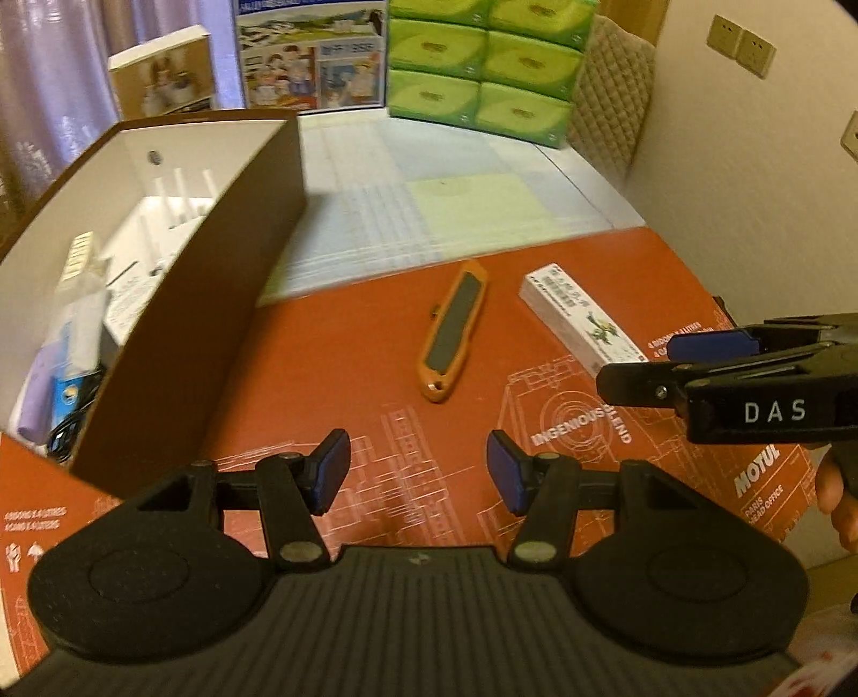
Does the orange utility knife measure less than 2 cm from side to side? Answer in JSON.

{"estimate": false}

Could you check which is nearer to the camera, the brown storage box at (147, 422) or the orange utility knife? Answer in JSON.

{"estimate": "brown storage box"}

